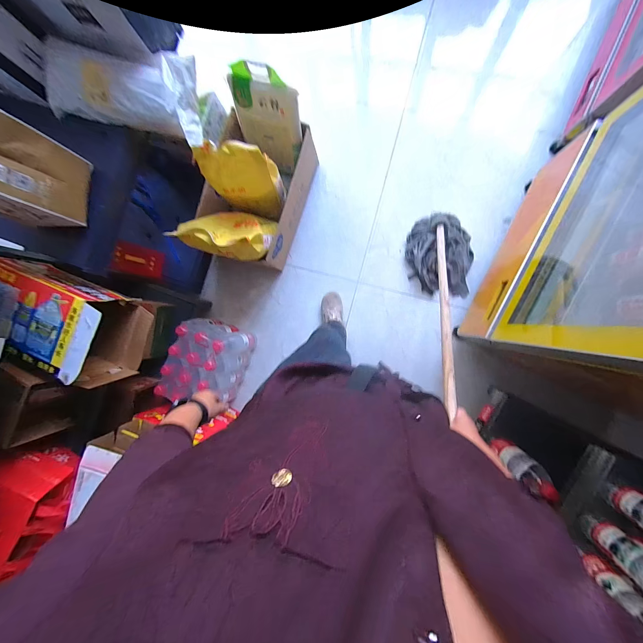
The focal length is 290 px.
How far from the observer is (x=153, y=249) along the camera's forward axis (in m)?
1.33

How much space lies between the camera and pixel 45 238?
2.856 feet

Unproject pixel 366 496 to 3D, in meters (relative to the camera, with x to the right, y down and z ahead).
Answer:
(0.029, 0.112, 0.184)

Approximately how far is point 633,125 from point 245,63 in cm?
116.3

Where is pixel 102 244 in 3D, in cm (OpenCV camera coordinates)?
(-68.6, -24.2, 90.4)

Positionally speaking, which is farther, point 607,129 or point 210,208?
point 210,208

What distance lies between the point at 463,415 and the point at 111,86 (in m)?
1.19

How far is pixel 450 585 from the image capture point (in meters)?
0.16

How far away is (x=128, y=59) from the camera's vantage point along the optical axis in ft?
2.53

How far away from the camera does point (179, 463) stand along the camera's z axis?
0.20 m

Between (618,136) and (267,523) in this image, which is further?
(618,136)

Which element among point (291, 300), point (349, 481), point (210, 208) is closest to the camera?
point (349, 481)

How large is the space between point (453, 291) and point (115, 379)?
1.29m

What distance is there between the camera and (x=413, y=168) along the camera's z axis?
1.37 m

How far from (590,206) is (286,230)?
1.03 metres

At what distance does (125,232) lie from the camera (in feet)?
4.45

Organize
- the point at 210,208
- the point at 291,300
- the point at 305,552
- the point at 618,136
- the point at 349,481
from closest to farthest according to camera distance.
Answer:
1. the point at 305,552
2. the point at 349,481
3. the point at 618,136
4. the point at 210,208
5. the point at 291,300

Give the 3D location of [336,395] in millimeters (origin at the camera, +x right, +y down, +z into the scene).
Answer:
(15, 72, 282)

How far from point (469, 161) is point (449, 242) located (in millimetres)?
482

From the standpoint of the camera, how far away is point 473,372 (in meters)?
1.24

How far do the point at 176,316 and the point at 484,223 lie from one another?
4.674 feet

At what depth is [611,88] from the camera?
1006 millimetres

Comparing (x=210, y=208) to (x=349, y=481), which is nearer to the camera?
(x=349, y=481)
